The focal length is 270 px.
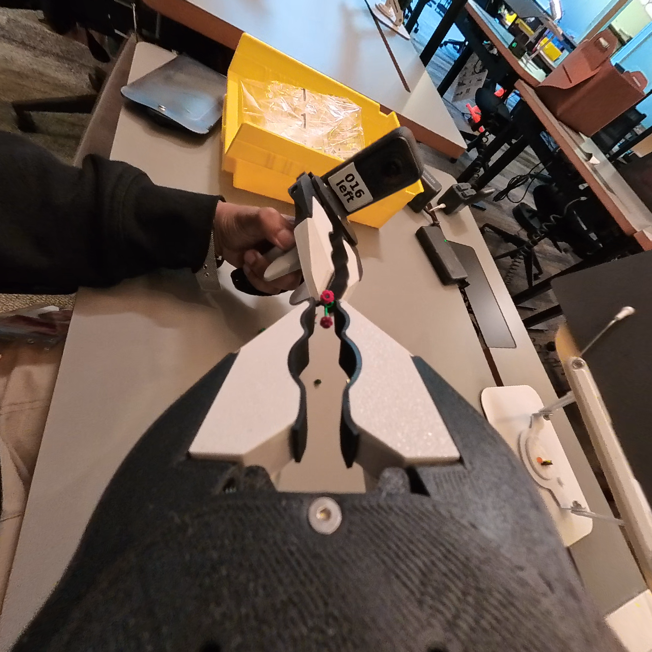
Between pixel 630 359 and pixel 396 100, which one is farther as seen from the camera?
pixel 396 100

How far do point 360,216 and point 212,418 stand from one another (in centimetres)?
46.4

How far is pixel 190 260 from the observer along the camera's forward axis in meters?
0.269

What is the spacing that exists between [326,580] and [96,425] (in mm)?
267

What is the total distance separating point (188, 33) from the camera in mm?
488

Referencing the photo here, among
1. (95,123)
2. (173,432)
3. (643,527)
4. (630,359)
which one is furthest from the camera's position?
(95,123)

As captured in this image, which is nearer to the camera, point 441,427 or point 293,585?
point 293,585

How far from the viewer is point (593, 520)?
0.437 metres

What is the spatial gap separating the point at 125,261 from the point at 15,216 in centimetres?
7.3

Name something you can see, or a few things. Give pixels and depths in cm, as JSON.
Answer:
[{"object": "yellow bin", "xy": [275, 148], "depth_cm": 34.5}]

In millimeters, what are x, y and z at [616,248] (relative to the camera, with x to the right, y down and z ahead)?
(1553, -415, 1464)

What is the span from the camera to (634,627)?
38.0 cm

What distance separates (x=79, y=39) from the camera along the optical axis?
1296mm

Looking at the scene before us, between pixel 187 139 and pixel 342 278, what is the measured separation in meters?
0.386

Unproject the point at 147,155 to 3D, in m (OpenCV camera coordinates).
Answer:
(-0.234, -0.224, 0.359)

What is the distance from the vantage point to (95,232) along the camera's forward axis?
0.232 meters

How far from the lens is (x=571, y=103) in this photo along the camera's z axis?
1.569 meters

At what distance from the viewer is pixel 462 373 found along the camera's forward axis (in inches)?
17.73
